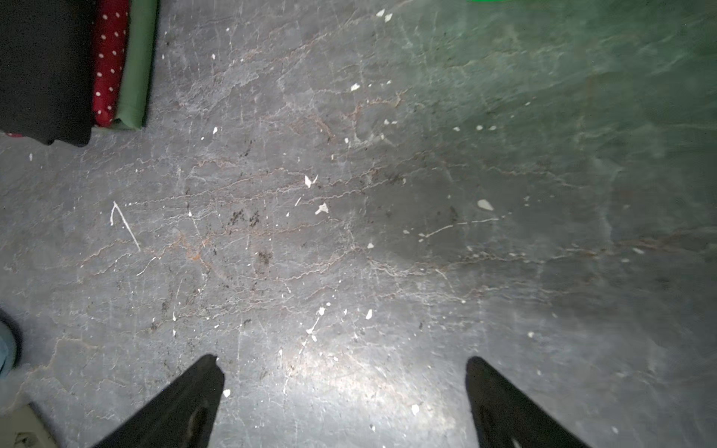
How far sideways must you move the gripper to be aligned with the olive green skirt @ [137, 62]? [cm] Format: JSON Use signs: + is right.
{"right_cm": -21.2}
